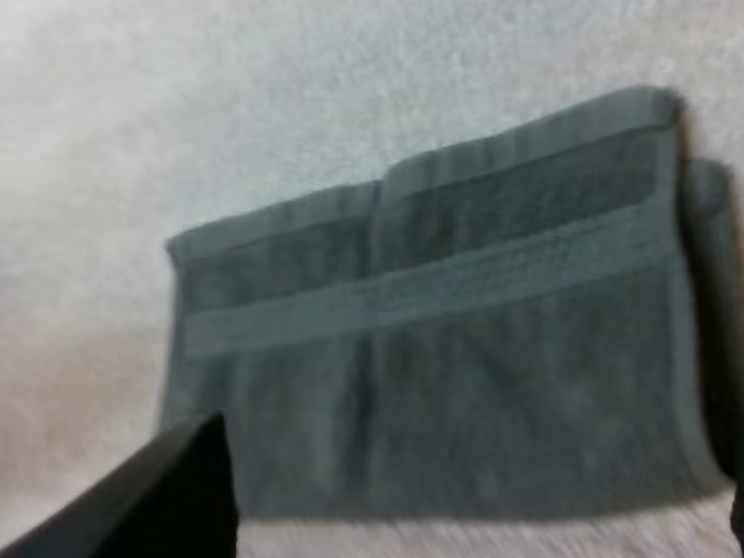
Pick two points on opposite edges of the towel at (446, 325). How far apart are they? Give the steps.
Physical span ~ 16.7 cm
Edge pixels: (426, 153), (470, 518)
Span in pixels = sqrt((470 - 426)**2 + (518 - 153)**2) = 368 px
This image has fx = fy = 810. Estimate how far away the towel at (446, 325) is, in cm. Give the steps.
Depth = focal length * physical span / span in pixels = 810 * 16.7 / 368 = 36.8 cm
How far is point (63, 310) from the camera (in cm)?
55.3
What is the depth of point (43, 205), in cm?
58.5
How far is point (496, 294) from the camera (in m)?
0.359
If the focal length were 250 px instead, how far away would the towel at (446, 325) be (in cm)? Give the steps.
Depth = focal length * physical span / span in pixels = 250 * 16.7 / 368 = 11.3 cm
